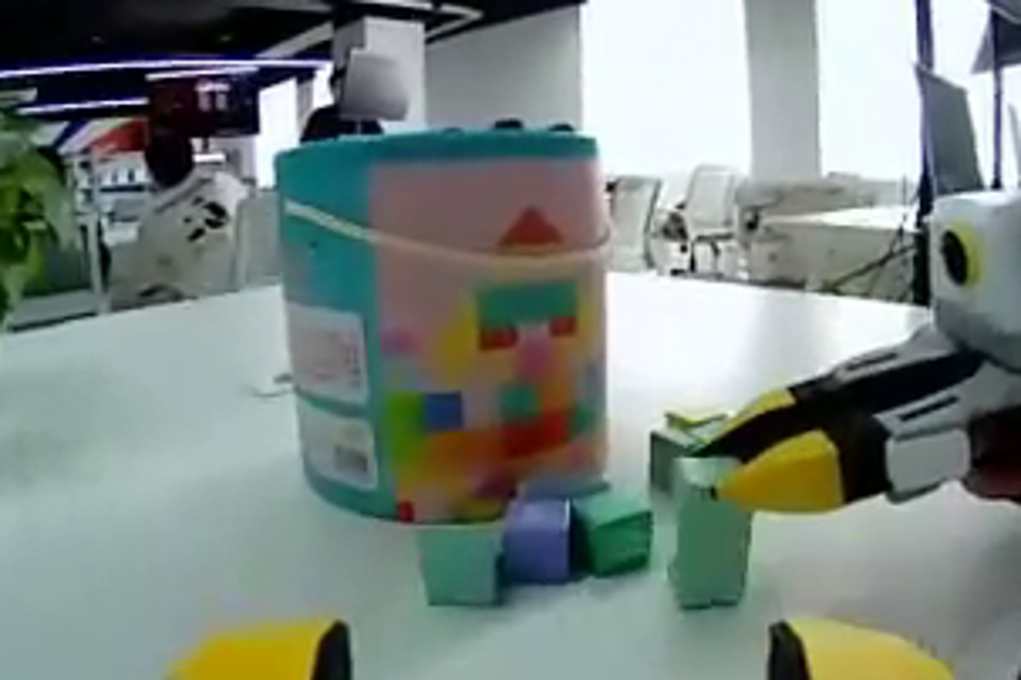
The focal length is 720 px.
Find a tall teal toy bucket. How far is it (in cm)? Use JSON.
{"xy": [439, 250], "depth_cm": 33.6}
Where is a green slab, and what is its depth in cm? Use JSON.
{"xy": [463, 553], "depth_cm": 28.8}
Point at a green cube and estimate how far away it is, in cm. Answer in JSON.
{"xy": [709, 577], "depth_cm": 27.8}
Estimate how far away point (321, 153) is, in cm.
33.6
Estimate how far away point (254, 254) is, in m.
2.477
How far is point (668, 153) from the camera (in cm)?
535.6
